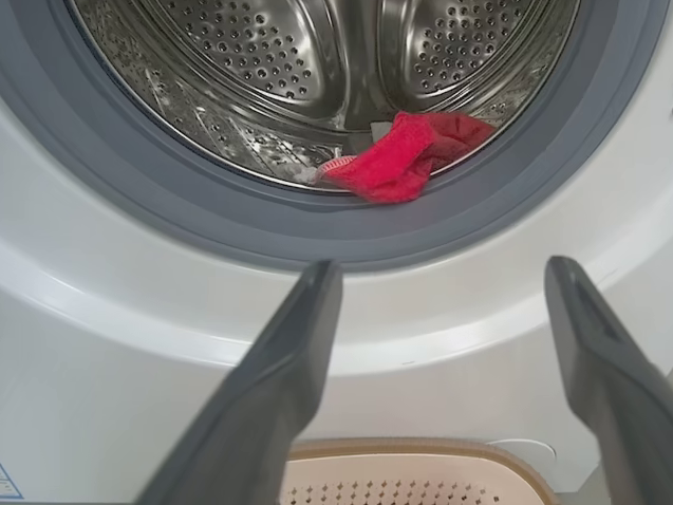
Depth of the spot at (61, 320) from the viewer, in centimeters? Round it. 39
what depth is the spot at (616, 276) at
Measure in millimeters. 320
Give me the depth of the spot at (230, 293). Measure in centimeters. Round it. 37
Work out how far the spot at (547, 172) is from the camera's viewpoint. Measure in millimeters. 292
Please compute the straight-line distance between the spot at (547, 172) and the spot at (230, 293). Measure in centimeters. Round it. 22
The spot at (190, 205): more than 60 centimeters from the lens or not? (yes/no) no
